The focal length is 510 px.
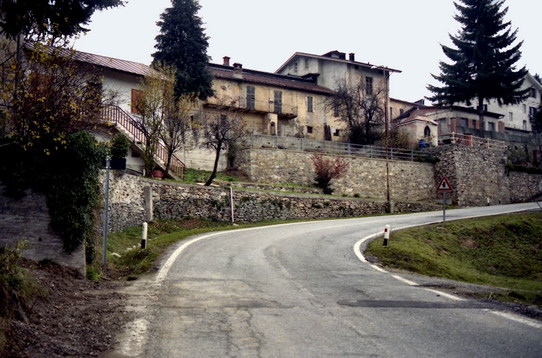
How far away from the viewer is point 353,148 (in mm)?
44938

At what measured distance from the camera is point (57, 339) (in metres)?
6.20

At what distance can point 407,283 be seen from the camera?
434 inches

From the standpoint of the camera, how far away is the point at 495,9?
176 ft

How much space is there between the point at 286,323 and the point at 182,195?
19159mm

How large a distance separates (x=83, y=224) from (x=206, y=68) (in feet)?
106

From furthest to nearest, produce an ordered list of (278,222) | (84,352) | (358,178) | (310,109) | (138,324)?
(310,109) > (358,178) > (278,222) > (138,324) > (84,352)

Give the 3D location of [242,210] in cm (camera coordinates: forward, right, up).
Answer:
(2831, -161, -176)

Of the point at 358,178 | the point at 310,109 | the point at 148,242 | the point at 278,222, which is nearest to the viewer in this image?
the point at 148,242

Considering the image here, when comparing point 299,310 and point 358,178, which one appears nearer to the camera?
point 299,310

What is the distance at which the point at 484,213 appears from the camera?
32.3 m

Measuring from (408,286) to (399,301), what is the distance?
6.18ft

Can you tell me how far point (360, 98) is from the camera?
2009 inches

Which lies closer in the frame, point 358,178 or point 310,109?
point 358,178

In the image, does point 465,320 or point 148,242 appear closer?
point 465,320

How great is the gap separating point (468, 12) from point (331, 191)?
29438 millimetres

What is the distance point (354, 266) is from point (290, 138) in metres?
29.7

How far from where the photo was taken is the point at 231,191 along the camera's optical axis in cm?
2803

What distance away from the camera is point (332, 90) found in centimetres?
5481

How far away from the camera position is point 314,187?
39.0 m

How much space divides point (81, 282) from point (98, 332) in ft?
11.9

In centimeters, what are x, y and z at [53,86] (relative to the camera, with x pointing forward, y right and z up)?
(1218, -523, 224)

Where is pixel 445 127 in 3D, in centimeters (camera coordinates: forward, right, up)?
(6103, 2111, 623)
